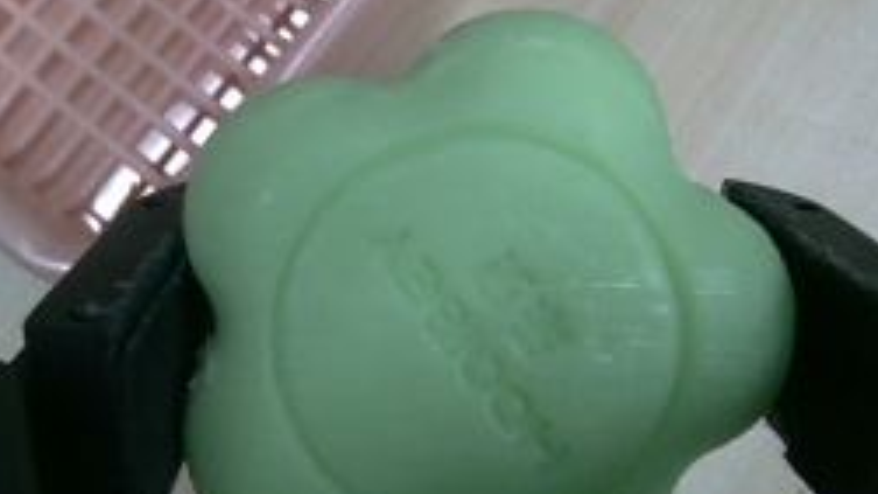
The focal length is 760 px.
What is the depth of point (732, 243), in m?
0.076
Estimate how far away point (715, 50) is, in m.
0.186
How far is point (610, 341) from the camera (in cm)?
7.0
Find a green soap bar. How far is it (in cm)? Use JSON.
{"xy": [501, 303], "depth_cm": 7.0}
